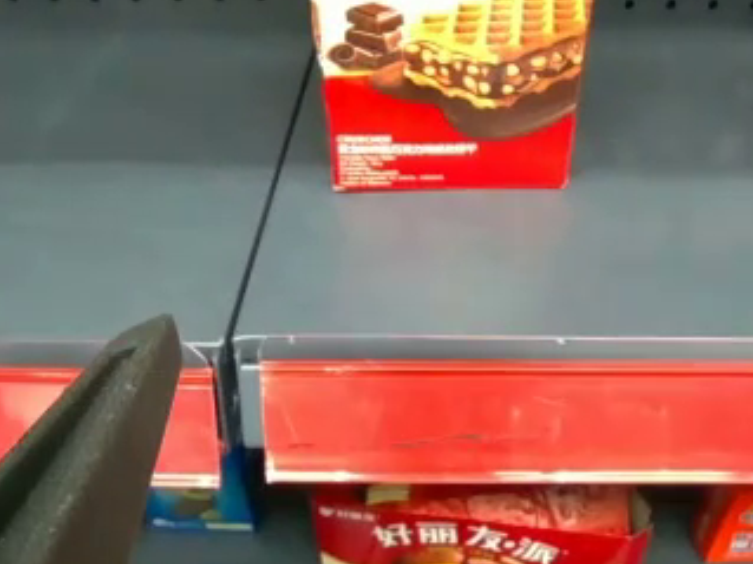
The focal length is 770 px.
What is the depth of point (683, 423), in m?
0.266
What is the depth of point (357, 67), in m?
0.298
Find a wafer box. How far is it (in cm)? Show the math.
Location: (454, 62)
Opposite edges: (322, 67), (584, 67)
Size in the image = 584 - 322 = 262 px
Physical size ≈ 10.3 cm
Distance from the camera = focal length × physical size / size in the image = 770 × 10.3 / 262 = 30.3 cm
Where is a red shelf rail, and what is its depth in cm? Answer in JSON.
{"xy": [499, 416], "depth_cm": 26.4}
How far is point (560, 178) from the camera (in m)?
0.331
